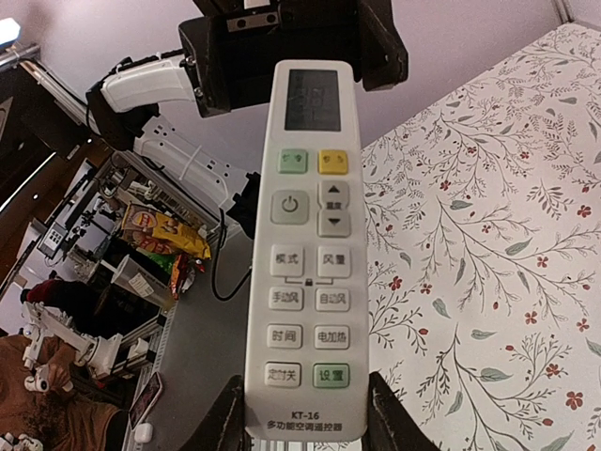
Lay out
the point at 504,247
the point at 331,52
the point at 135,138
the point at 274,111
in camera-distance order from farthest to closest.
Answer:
1. the point at 135,138
2. the point at 504,247
3. the point at 331,52
4. the point at 274,111

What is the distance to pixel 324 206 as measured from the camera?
102mm

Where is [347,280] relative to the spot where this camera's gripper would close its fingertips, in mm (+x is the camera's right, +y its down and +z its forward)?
(12, -36, 0)

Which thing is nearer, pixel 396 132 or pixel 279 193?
pixel 279 193

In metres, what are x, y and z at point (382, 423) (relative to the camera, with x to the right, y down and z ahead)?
(0.021, 0.051, 0.069)

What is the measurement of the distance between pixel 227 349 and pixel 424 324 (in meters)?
0.360

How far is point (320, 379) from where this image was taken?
0.081 metres

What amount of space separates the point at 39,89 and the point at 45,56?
5.16 inches

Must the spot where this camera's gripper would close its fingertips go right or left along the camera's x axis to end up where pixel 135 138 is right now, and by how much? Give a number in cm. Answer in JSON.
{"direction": "left", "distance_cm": 25.9}

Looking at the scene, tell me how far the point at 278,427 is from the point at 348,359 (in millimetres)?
28

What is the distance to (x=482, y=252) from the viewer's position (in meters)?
0.328

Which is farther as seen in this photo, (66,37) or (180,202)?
(180,202)

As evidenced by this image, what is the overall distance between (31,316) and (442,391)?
1.086 meters

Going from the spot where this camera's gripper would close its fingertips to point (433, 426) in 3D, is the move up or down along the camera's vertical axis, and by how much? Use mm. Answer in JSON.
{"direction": "down", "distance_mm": 140}

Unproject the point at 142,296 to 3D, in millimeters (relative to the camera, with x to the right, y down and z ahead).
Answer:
(-430, 195, 776)

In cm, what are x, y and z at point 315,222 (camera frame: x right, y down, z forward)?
(0.4, -0.1, 10.0)

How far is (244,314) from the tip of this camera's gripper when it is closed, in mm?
500

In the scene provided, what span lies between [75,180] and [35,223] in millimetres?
823

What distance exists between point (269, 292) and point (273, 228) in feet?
0.066

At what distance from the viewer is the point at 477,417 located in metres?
0.070

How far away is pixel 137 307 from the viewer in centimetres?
262.4

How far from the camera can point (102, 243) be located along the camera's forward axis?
317.1cm

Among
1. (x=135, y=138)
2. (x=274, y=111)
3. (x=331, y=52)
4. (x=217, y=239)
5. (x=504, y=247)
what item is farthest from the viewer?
(x=217, y=239)

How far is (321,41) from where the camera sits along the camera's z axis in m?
0.191

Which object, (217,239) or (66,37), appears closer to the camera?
(66,37)

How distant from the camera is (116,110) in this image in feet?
1.291

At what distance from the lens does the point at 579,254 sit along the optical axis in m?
0.238
